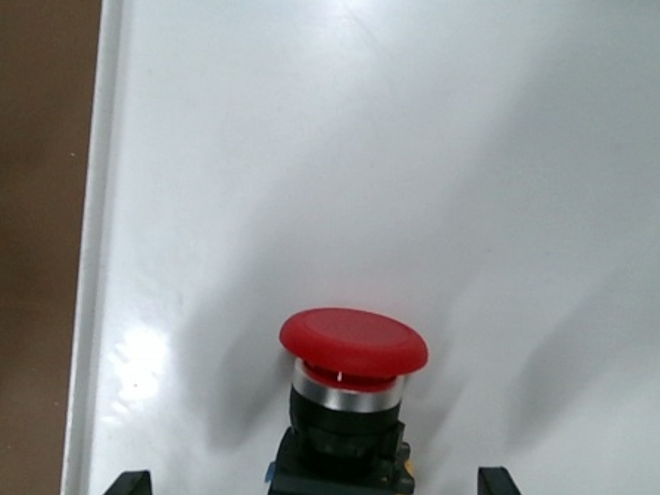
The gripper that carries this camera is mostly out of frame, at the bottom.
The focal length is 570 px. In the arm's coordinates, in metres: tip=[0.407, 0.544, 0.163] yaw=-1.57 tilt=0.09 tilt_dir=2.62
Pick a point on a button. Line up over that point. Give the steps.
Button: at (338, 426)
Where the gripper would land: (324, 425)
Offset right in the picture ≈ 0.004 m
Offset up in the picture ≈ 0.000 m
Picture right, in the arm's axes = (cos(yaw), sin(yaw)) = (cos(-1.57), sin(-1.57)) = (0.001, -1.000)
Picture up, in the arm's axes = (-sin(yaw), cos(yaw)) = (1.000, 0.001)
Move = offset right × picture right + offset up × picture up = 0.004 × (0.001, -1.000) + 0.000 × (1.000, 0.001) = (0.000, -0.004) m
Goal = tip + move = (0.407, 0.544) + (0.000, -0.004) = (0.407, 0.540) m
Distance to move = √(0.000² + (-0.004)²) = 0.004 m
Lined up already (within 0.02 m)? 0.004 < 0.02, so yes
